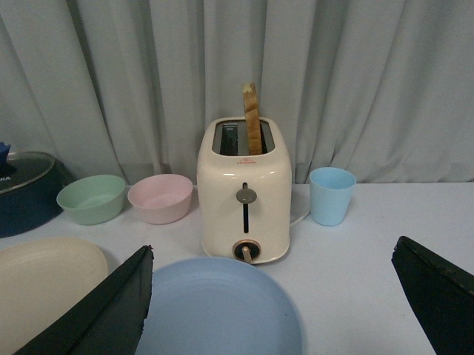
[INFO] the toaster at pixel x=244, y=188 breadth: 121 mm
